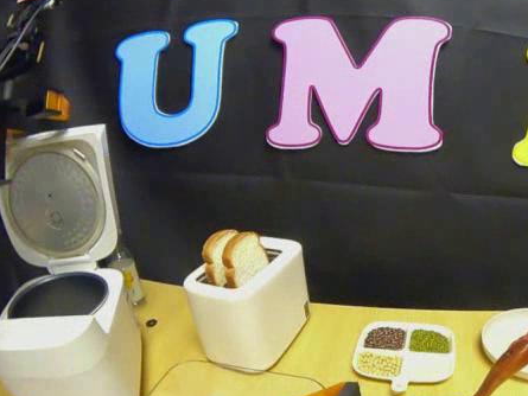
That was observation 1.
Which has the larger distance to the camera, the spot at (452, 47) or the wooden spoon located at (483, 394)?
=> the spot at (452, 47)
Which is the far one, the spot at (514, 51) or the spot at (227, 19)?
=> the spot at (227, 19)
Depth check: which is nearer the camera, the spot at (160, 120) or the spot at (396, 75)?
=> the spot at (396, 75)
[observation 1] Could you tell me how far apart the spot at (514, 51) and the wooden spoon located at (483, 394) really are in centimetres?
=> 71.8 cm
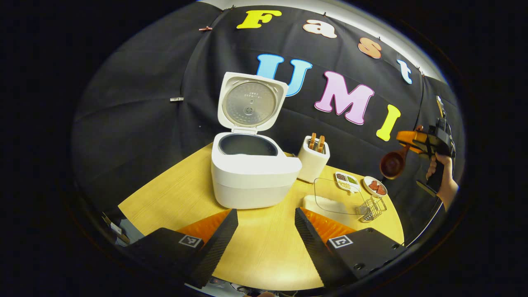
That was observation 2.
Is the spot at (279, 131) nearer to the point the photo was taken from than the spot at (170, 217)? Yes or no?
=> no
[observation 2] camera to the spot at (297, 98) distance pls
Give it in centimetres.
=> 68.9 cm
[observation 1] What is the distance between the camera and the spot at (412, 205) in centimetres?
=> 73.3 cm
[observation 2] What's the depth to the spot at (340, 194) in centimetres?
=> 50.4 cm
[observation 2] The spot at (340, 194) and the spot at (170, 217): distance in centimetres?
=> 65.8 cm
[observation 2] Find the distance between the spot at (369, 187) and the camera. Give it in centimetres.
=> 52.8 cm
